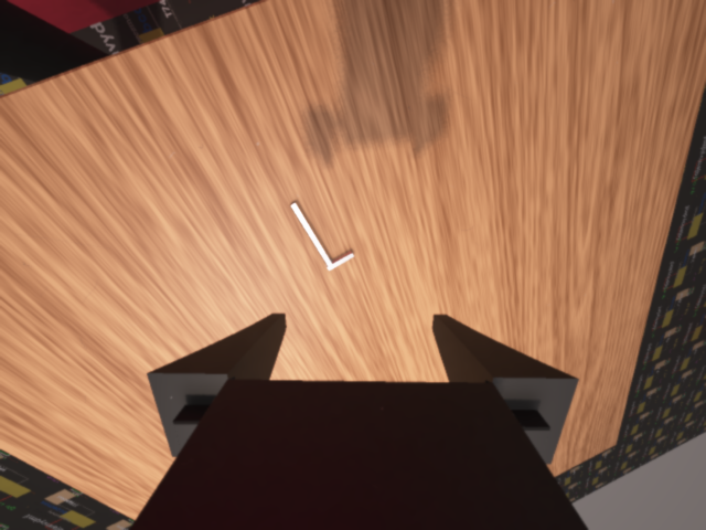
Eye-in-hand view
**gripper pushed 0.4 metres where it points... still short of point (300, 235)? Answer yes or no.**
no

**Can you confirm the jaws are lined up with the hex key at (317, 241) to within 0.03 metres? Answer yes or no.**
no

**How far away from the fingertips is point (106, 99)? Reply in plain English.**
0.243 metres, roughly.

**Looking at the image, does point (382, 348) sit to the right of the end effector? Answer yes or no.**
yes

